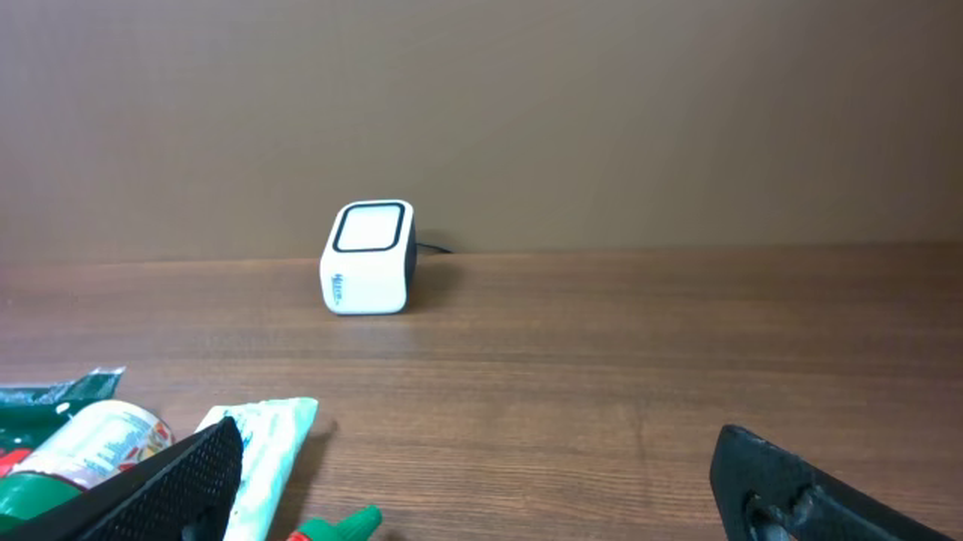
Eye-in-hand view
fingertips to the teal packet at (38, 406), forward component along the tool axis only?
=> 0.221 meters
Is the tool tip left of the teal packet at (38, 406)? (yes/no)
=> no
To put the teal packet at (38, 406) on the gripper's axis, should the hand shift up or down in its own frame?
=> down
